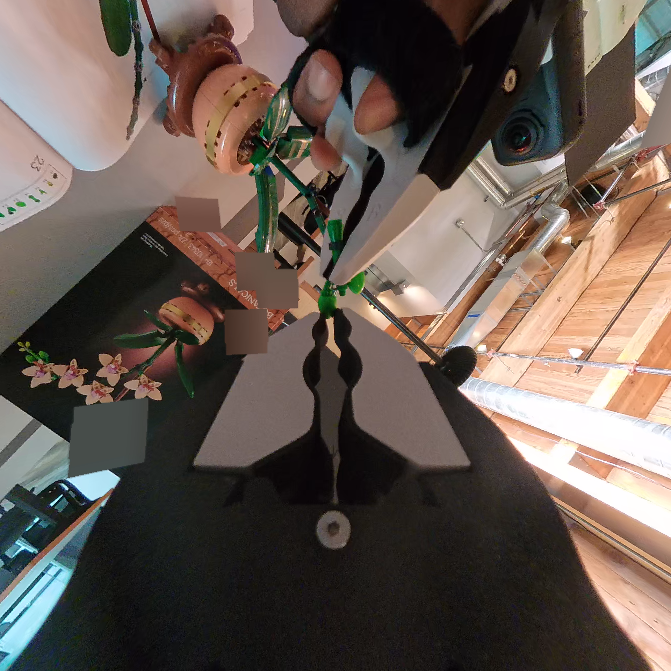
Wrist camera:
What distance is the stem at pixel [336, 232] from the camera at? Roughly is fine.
Close to 13 centimetres.
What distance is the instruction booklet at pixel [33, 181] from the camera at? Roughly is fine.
Close to 19 centimetres.
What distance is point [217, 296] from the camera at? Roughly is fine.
Close to 34 centimetres.
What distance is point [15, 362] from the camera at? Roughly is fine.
Close to 30 centimetres.
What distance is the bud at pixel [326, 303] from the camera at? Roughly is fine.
Close to 14 centimetres.
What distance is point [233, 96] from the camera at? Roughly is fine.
Close to 20 centimetres.
